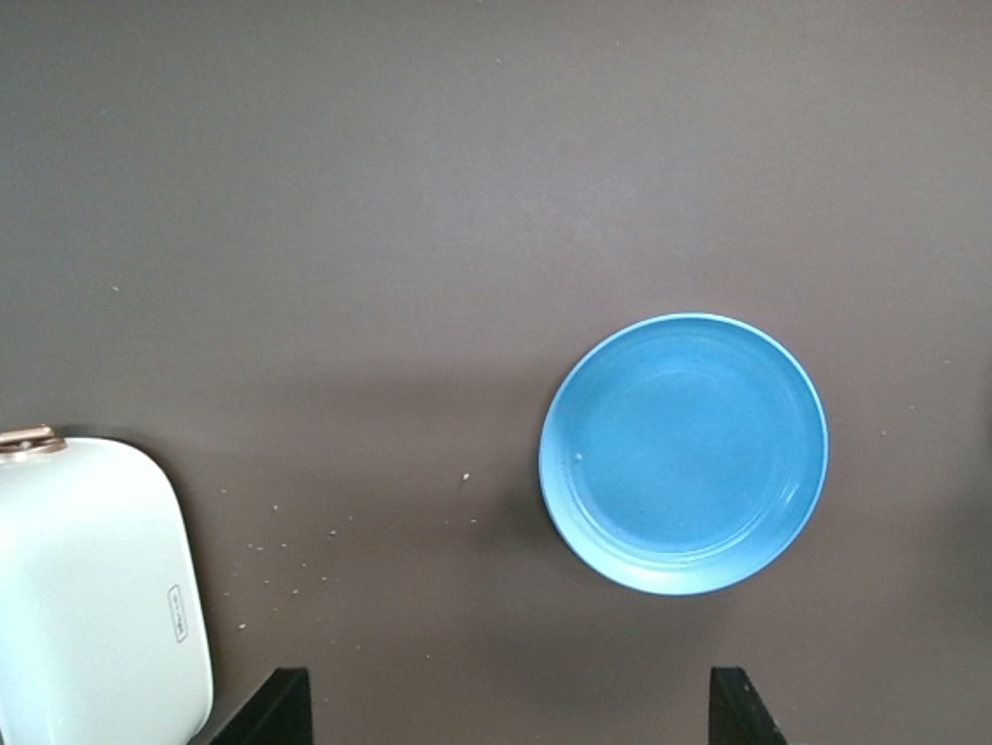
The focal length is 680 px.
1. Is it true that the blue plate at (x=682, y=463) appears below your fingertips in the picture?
nope
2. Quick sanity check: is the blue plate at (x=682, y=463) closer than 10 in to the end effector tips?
nope
